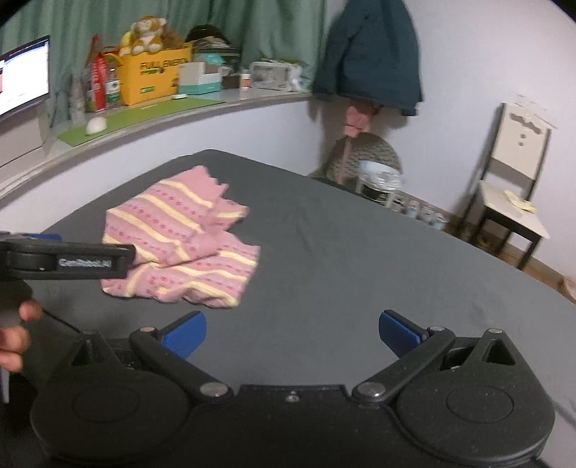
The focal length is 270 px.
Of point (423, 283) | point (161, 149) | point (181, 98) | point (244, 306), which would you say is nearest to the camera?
point (244, 306)

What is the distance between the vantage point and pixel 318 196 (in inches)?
26.58

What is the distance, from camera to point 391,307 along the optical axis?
421mm

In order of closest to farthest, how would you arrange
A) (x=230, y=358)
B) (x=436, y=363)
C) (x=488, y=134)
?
(x=436, y=363) < (x=230, y=358) < (x=488, y=134)

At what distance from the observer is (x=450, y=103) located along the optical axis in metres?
1.197

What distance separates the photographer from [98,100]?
0.752 metres

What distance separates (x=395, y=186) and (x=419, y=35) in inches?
37.90

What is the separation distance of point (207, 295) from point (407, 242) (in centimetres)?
44.6

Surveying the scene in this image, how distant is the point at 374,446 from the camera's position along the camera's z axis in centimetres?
3.9

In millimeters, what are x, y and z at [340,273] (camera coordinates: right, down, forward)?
(82, 41, 469)

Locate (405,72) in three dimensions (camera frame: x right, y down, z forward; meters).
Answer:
(0.526, -0.830, 0.975)

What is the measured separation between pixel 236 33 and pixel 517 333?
176.4cm

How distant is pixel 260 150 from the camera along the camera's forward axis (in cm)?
113.6

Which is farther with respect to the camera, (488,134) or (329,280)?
(488,134)

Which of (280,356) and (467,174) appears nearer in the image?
(280,356)

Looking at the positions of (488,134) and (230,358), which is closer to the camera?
(230,358)

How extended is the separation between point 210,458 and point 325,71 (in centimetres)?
140.0

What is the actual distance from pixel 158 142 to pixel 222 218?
42.3 cm

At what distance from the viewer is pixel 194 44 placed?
1.008 metres

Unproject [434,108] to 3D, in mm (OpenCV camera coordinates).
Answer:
(830, -830, 1268)

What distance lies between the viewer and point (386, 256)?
52.6 centimetres

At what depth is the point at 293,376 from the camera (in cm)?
31.2

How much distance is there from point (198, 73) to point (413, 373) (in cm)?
121.0
